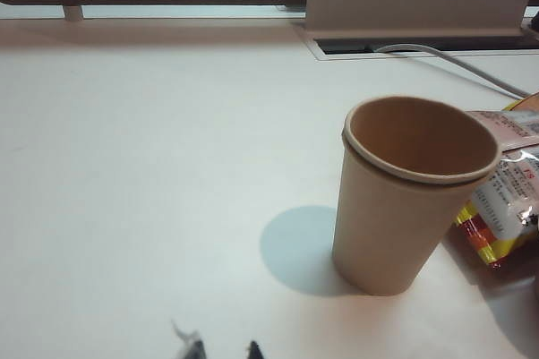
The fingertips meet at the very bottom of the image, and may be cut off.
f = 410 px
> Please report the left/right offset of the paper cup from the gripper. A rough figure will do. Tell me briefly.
From here, 74 mm right.
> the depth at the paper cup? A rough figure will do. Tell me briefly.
Somewhere near 180 mm.
